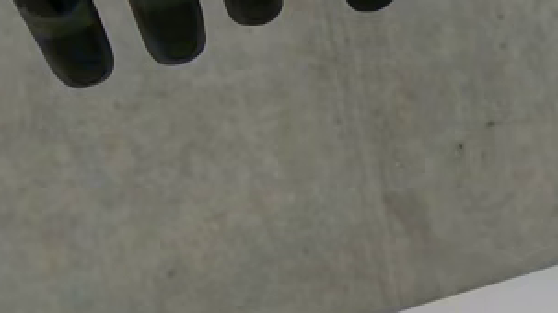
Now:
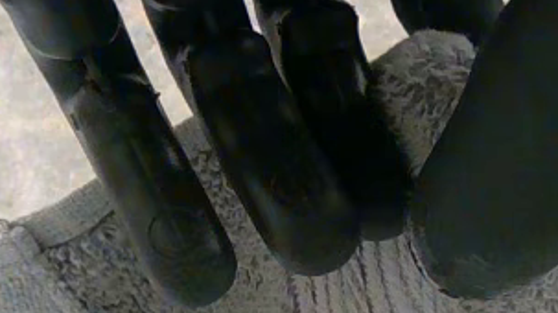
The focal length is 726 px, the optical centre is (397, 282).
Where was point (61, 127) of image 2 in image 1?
out of view
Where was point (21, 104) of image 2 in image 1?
out of view
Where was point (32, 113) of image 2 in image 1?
out of view
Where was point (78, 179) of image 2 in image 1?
out of view
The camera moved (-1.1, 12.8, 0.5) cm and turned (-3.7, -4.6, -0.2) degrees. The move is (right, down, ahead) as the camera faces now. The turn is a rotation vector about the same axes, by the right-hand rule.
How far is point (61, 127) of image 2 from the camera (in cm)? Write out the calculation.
In image 1: out of view, so can't triangulate
Depth by eye: about 67.2 cm
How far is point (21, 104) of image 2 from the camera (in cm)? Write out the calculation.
In image 1: out of view, so can't triangulate
Depth by eye: about 65.8 cm
